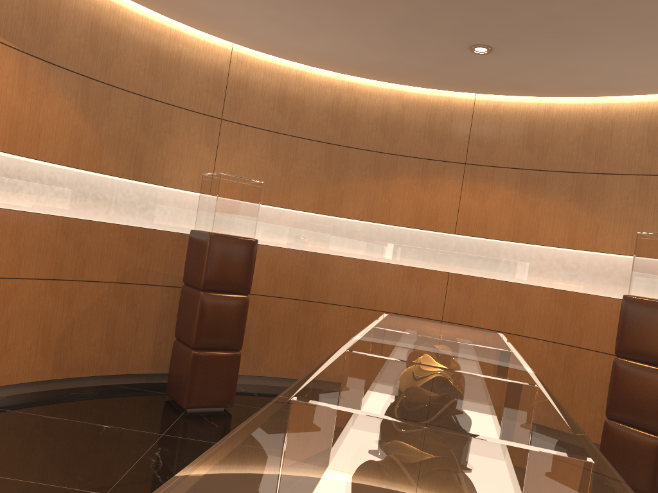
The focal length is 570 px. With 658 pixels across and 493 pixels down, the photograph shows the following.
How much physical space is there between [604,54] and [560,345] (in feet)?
8.77

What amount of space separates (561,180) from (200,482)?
558cm

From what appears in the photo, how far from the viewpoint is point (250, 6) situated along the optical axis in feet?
14.7

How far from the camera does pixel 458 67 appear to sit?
5172 mm

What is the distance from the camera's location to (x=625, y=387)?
4.33 metres

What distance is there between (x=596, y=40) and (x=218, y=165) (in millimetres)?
3408

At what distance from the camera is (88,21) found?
4.57 m

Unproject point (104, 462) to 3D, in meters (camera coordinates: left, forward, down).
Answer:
(1.39, 3.52, 1.33)

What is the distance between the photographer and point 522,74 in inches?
200

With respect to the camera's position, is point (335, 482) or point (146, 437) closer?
point (335, 482)

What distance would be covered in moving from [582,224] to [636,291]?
121 centimetres

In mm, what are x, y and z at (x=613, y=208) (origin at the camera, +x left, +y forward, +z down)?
(-2655, 5321, -351)

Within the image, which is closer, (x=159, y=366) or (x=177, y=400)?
(x=177, y=400)

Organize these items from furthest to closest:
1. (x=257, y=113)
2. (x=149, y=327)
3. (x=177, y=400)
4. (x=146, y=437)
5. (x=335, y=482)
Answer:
(x=257, y=113)
(x=149, y=327)
(x=177, y=400)
(x=146, y=437)
(x=335, y=482)

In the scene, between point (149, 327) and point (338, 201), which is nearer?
point (149, 327)

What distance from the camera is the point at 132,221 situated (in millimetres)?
5080

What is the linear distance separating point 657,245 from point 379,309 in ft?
8.81

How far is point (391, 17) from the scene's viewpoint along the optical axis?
431 cm

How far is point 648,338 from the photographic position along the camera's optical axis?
4242 mm

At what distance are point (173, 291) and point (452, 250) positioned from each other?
284cm

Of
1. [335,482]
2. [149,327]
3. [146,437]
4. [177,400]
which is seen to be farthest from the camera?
[149,327]

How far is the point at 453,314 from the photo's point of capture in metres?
5.92

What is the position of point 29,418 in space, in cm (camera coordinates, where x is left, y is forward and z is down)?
(213, 404, 122)
